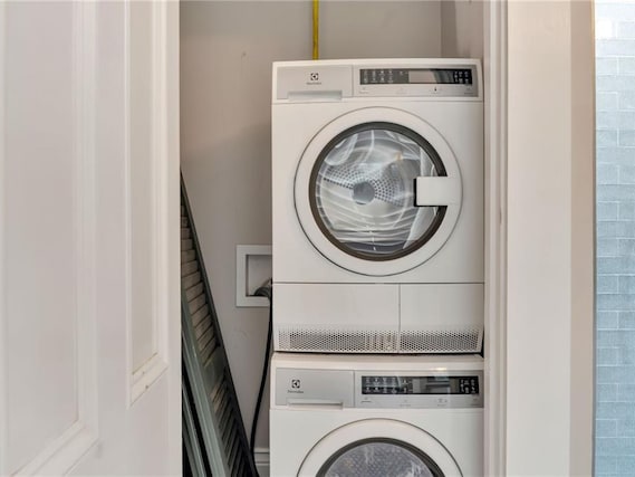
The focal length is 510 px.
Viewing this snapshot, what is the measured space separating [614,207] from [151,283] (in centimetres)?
111

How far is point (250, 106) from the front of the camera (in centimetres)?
188

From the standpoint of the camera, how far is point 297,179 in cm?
138

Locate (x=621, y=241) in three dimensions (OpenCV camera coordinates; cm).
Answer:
(74, 1, 127)

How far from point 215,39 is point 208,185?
54 cm

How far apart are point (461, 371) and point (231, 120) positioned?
3.86 ft

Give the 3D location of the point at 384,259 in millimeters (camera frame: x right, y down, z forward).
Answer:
(181, 57, 1390)

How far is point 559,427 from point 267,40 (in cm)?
155

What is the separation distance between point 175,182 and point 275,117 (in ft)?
1.87

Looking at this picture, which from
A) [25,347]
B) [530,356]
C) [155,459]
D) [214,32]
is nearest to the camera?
[25,347]

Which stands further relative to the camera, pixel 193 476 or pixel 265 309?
pixel 265 309

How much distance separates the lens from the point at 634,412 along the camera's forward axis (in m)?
1.26

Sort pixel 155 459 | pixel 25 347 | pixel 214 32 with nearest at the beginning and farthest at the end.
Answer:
pixel 25 347 → pixel 155 459 → pixel 214 32

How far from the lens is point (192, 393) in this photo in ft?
4.42

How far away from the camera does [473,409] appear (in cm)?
133

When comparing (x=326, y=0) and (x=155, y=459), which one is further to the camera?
(x=326, y=0)

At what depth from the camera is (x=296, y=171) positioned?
1.39 metres

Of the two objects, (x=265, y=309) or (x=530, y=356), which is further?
(x=265, y=309)

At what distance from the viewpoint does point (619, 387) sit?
1.27m

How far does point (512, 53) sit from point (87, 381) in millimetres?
1189

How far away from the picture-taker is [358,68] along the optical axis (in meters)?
1.41

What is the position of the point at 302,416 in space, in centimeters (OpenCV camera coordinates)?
(-4, 46, 133)

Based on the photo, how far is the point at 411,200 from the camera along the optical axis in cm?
140
